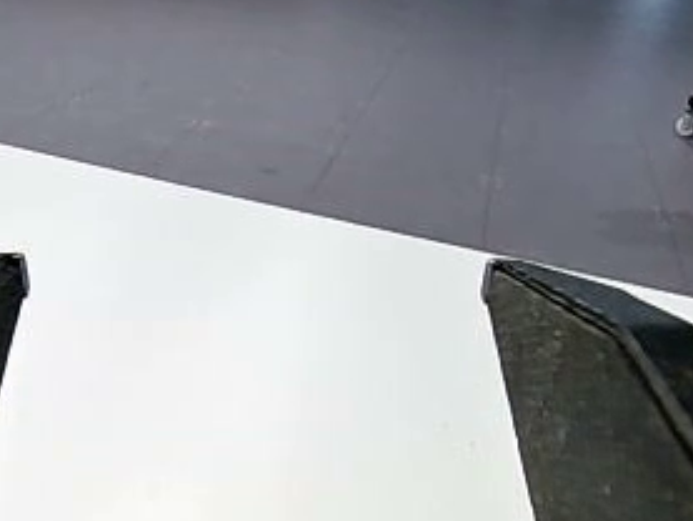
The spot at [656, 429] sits 6.6 cm from the camera.
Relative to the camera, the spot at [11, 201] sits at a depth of 47.0 cm.
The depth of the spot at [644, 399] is 6.8 cm.
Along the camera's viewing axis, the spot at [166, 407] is 33.9 cm out.
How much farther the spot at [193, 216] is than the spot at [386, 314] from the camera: 6.4 cm.
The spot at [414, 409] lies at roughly 36.0 cm from the camera.
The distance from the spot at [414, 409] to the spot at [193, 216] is 20.3 cm.
